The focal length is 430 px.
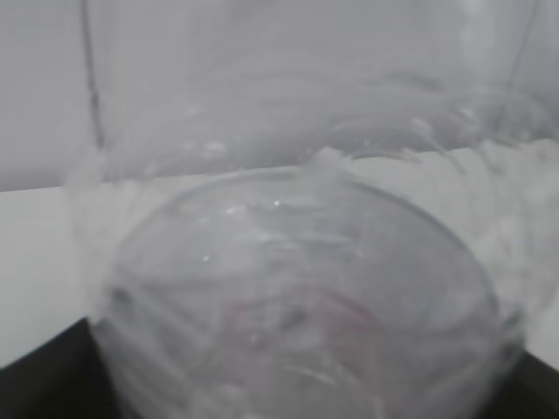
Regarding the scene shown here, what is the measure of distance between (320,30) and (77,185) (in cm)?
22.3

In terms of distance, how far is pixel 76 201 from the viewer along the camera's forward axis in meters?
0.297

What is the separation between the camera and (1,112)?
30.2cm

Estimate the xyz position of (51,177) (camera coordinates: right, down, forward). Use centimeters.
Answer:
(-17.8, -1.4, 33.8)

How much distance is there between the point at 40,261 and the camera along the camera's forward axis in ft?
0.794

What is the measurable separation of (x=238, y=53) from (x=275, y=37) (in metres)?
0.033

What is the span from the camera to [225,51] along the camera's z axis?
33.7 centimetres

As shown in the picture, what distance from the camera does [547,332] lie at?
0.728 ft

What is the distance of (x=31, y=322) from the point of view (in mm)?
206

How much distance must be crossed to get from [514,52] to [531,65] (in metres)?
0.029

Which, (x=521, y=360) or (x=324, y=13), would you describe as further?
(x=324, y=13)

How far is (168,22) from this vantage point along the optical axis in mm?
313

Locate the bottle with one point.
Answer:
(297, 289)

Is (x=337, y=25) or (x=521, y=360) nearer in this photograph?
(x=521, y=360)

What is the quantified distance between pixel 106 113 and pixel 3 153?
0.077 meters

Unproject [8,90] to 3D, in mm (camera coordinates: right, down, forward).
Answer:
(-186, -72, 297)

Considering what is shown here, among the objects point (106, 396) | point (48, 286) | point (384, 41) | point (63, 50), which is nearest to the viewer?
point (106, 396)

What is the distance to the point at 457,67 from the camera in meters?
0.410
